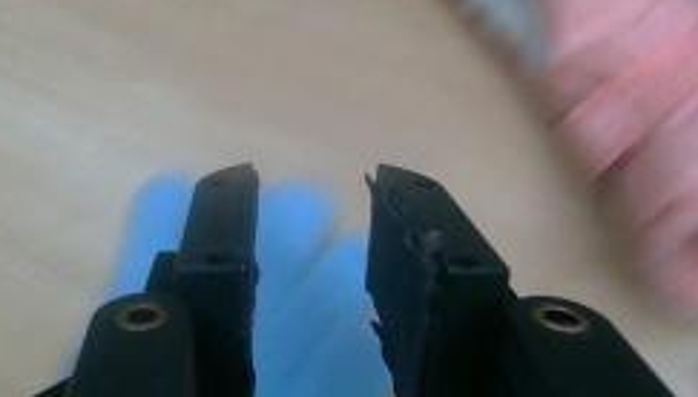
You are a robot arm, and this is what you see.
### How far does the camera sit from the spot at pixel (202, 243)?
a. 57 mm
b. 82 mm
b. 82 mm

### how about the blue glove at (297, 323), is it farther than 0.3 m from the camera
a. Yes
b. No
b. No

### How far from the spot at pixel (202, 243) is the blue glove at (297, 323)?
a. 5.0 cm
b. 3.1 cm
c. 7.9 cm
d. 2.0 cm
c. 7.9 cm

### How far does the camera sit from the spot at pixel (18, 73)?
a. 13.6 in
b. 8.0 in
b. 8.0 in

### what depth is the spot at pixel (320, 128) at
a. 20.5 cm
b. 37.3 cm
a. 20.5 cm

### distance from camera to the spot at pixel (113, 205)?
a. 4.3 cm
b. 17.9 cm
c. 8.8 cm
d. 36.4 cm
b. 17.9 cm

